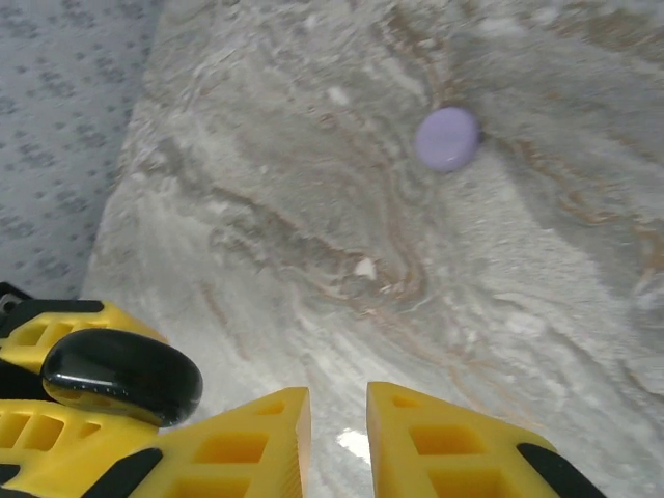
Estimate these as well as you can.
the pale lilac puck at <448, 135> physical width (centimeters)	4.9
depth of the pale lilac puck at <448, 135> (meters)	0.306
